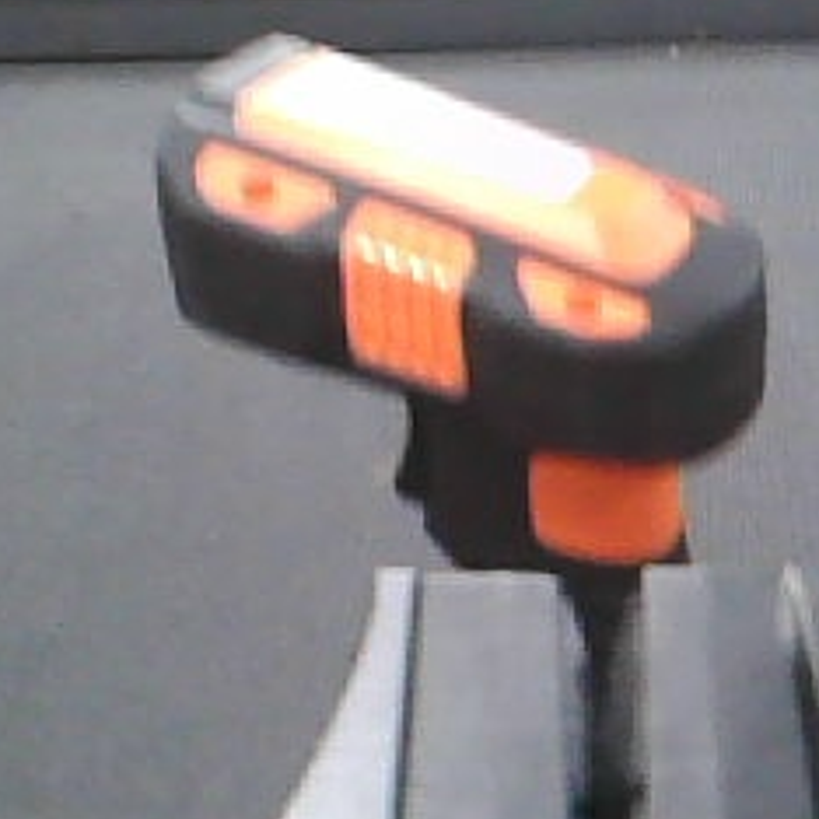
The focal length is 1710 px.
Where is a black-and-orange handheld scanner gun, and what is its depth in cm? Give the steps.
Position in the image: (561, 302)
Edge pixels: (162, 218), (735, 433)
Apparent span = √((735 - 162)² + (433 - 218)²) = 612 px
Real span ≈ 10.1 cm
Depth = focal length × real span / apparent span = 1710 × 10.1 / 612 = 28.2 cm
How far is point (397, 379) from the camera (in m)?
0.284
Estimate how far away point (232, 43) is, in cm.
99.4
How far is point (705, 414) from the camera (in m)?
0.279
